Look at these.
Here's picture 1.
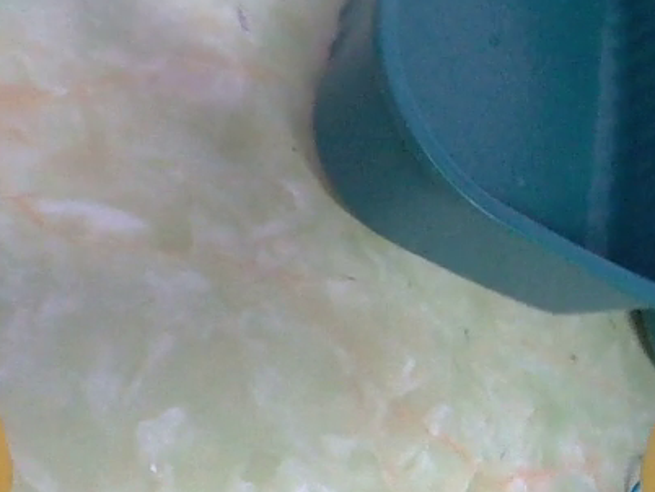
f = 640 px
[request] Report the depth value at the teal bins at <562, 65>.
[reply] 289 millimeters
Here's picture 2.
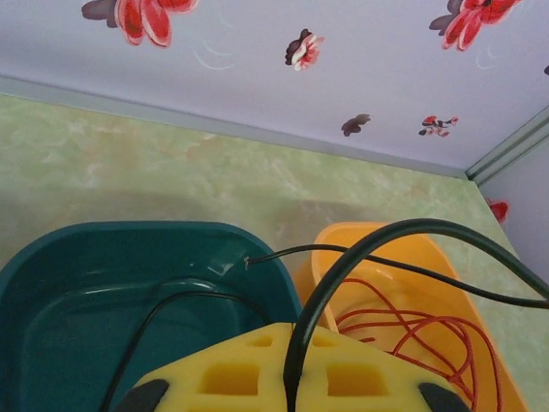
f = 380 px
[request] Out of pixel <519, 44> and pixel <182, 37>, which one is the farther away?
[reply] Pixel <519, 44>
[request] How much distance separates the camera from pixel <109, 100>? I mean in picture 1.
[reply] 188 millimeters
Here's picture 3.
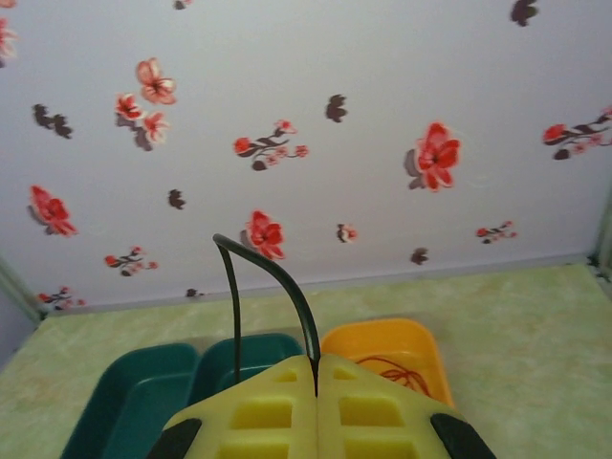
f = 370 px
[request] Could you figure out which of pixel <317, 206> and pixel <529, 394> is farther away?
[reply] Pixel <317, 206>
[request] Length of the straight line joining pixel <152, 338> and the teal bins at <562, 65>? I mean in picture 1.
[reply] 219 millimeters
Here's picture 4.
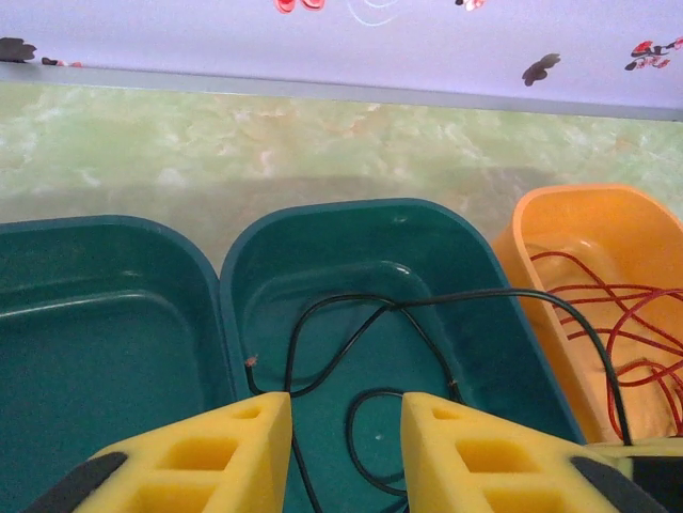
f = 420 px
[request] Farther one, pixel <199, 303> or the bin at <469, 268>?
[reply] The bin at <469, 268>
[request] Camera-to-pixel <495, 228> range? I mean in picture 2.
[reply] 571 millimeters
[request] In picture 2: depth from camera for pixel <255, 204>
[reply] 368 millimeters
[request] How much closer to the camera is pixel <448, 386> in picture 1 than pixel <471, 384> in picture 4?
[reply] 48 millimeters
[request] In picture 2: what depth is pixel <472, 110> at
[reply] 534 millimeters
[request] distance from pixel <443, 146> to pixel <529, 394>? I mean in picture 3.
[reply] 366 millimeters
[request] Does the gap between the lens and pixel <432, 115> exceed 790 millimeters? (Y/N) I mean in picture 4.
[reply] N
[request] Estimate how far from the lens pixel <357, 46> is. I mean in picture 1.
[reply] 176 millimeters
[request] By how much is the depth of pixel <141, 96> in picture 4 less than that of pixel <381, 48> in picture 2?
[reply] 89 millimeters
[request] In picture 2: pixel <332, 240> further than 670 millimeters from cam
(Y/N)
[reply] N
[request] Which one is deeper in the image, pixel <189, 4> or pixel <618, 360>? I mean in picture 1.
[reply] Pixel <618, 360>
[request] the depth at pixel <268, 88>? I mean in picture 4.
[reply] 363 millimeters
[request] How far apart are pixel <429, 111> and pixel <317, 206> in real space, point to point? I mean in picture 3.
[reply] 239 millimeters
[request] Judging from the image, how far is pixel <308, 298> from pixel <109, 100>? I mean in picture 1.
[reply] 86 millimeters
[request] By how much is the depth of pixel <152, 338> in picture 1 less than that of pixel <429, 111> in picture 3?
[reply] 371 millimeters
